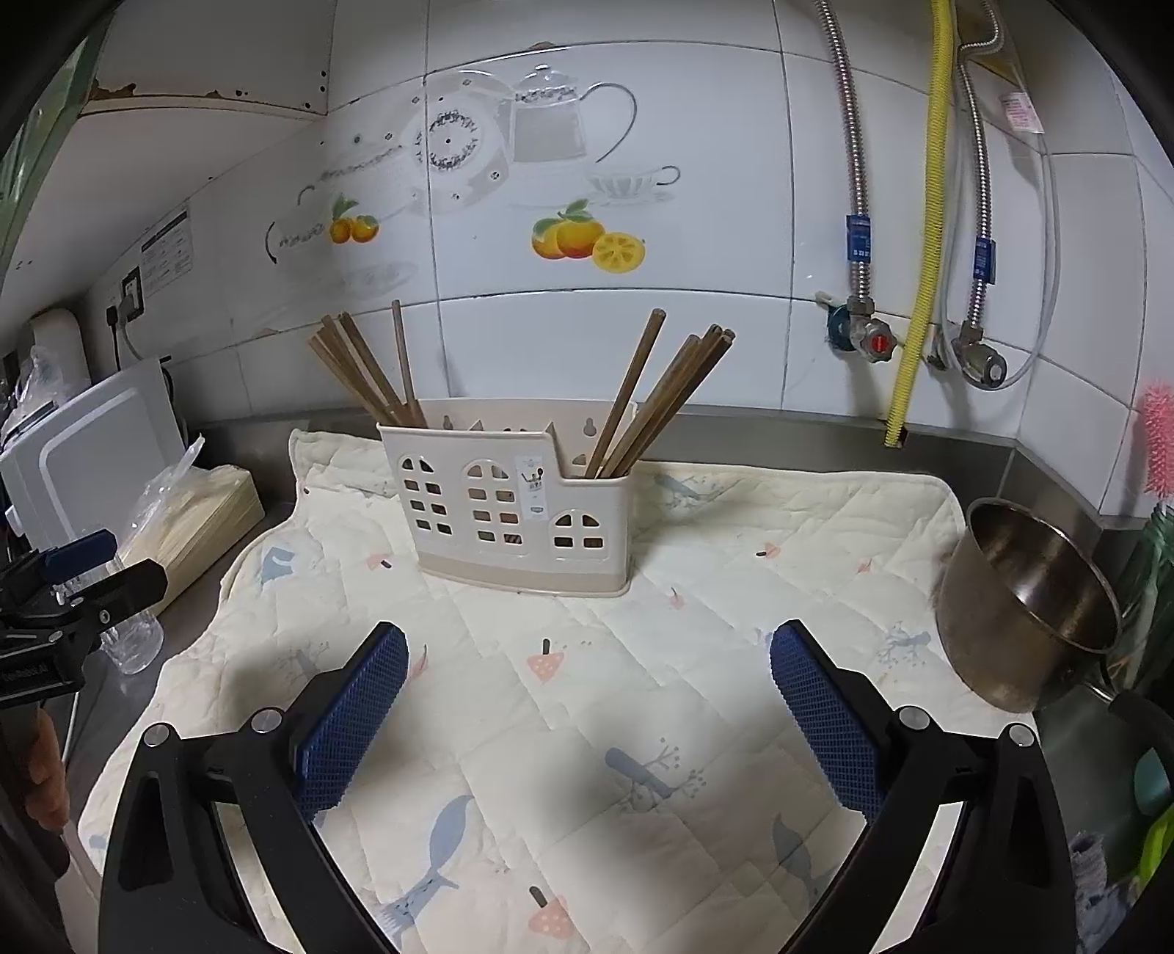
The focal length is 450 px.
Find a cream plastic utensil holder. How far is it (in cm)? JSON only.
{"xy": [499, 501], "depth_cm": 32.4}
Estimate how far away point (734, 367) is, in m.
0.386
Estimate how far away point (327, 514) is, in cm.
44.9
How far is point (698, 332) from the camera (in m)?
0.375
